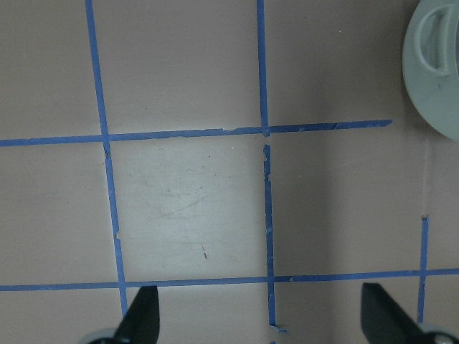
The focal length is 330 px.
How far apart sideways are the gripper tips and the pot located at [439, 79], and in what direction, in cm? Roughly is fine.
22 cm to the right

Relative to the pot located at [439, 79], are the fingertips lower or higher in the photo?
lower

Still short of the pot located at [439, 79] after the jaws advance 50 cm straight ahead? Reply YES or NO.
NO

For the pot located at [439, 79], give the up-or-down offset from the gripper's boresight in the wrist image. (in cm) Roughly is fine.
14 cm up

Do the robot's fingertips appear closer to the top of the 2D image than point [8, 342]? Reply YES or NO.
YES

